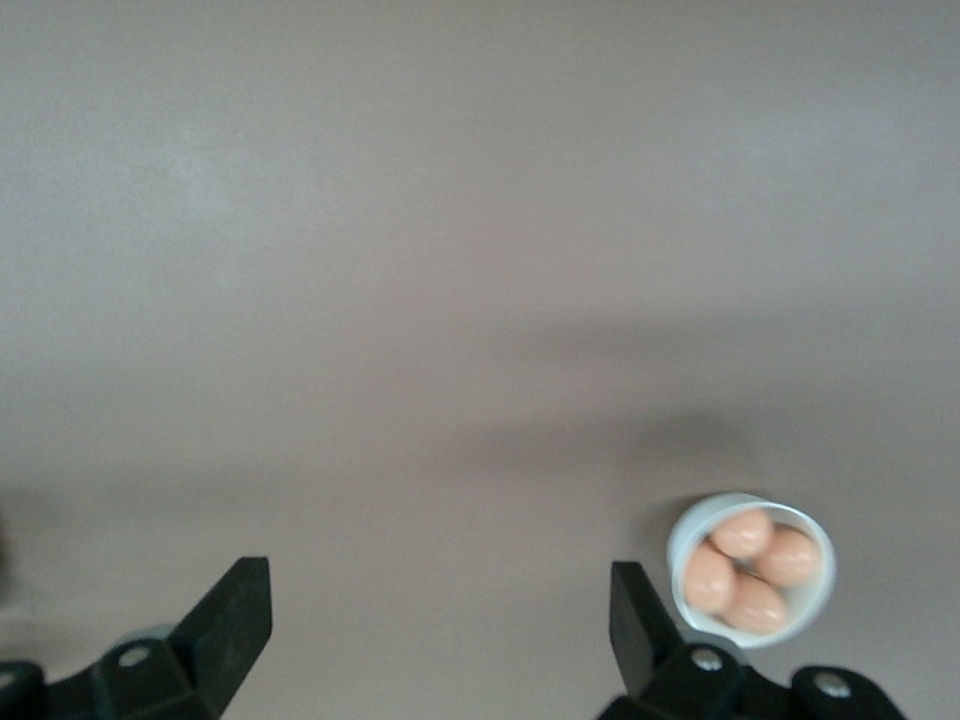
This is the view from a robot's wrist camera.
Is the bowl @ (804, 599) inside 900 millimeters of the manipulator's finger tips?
Yes.

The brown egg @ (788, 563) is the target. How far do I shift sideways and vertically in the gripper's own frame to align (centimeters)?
23.8 centimeters right, 11.9 centimeters down.

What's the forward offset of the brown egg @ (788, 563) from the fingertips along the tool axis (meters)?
0.248 meters.

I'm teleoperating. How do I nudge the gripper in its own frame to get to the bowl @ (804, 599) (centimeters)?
25.9 centimeters right, 15.3 centimeters down, 25.8 centimeters forward.

